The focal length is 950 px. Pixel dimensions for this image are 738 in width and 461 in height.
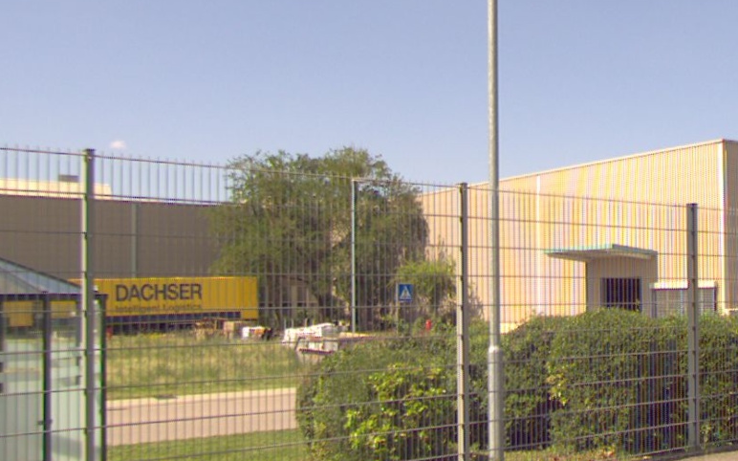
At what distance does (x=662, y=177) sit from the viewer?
5124cm

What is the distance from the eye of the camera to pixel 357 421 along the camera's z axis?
9004mm

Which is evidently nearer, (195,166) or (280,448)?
(195,166)

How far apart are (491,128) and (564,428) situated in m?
4.64

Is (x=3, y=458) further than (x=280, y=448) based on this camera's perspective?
No

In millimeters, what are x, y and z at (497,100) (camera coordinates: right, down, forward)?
(965, -923, 7022)

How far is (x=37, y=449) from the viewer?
33.3ft

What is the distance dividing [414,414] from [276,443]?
23.0 feet

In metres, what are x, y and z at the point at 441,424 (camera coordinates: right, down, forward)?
(0.73, 1.85, 9.32)

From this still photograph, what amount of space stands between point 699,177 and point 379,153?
31.0 meters

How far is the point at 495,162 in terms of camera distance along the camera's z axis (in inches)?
277

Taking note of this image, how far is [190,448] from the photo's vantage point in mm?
15452

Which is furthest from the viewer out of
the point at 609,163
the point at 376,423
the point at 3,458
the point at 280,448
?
the point at 609,163

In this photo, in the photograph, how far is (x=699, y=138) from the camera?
48.8m

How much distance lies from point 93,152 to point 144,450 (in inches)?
433

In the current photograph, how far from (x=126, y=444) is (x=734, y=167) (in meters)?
39.5

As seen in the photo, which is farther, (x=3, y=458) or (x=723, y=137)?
(x=723, y=137)

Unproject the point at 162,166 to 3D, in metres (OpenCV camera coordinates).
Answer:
(-1.12, -0.33, 5.48)

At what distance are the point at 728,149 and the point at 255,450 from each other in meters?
39.4

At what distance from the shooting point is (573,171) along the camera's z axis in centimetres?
5783

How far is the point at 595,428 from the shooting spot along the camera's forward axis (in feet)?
32.7

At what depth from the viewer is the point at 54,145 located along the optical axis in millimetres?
5232

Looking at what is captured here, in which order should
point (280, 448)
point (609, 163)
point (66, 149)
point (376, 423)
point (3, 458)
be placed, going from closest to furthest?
point (66, 149) → point (376, 423) → point (3, 458) → point (280, 448) → point (609, 163)
